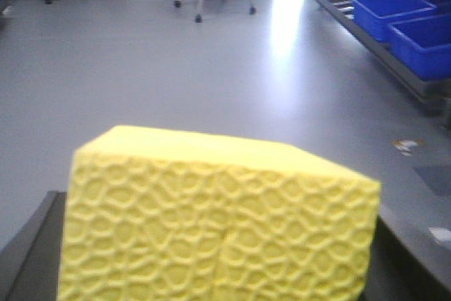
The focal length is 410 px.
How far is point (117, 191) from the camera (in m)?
0.073
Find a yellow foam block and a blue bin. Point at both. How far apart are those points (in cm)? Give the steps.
Yellow foam block: at (190, 225), depth ≈ 7.4 cm
Blue bin: at (367, 15), depth ≈ 241.5 cm
Offset across the image ≈ 109.0 cm
Depth offset = 241.5 - 7.4 = 234.1 cm
Distance = √(offset across the image² + depth offset²) = √(109.0² + 234.1²) = 258.2 cm
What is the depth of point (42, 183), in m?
1.690
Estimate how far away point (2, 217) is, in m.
1.534
